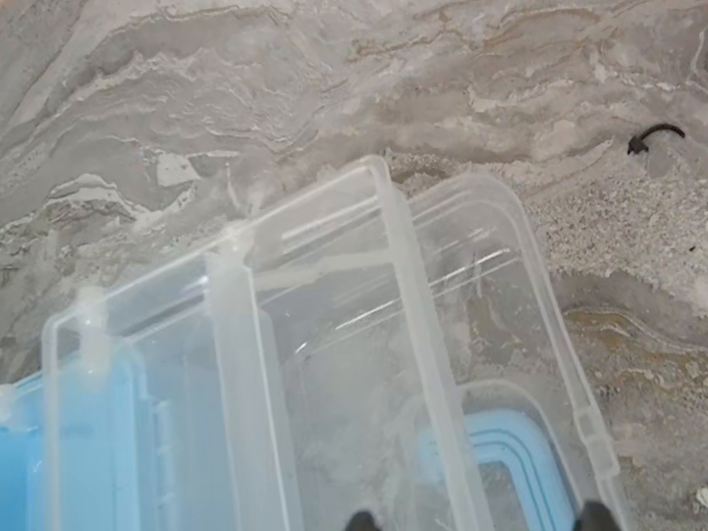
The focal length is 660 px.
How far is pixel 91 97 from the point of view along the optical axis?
0.474m

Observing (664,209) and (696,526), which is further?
(664,209)

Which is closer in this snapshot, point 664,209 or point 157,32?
point 664,209

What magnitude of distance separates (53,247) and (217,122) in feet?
0.433

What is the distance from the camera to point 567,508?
0.262 meters

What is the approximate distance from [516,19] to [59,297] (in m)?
0.312

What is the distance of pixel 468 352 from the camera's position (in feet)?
0.975

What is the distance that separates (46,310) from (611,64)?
0.356 m

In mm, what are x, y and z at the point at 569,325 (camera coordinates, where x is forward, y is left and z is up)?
(276, -92, -24)

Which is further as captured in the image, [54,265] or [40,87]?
[40,87]

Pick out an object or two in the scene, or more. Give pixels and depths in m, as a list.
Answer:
- light-blue handle [516, 440]: 0.278 m
- small black scrap [653, 138]: 0.271 m

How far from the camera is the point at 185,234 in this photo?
1.312 feet

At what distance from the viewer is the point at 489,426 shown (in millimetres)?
285

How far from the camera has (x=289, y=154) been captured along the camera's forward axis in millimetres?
376

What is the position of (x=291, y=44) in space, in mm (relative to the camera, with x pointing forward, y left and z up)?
(395, 36, 125)

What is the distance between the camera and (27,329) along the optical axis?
0.445m

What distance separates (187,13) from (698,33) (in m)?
0.326

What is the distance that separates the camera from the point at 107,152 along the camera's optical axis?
1.479ft
